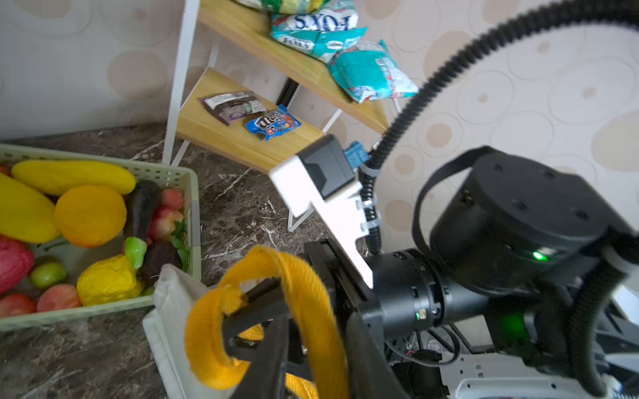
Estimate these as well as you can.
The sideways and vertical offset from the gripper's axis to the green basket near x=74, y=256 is 13.9 inches left and 5.1 inches down.
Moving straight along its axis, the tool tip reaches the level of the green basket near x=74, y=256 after 7.9 inches.
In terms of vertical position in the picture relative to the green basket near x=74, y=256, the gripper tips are further down.
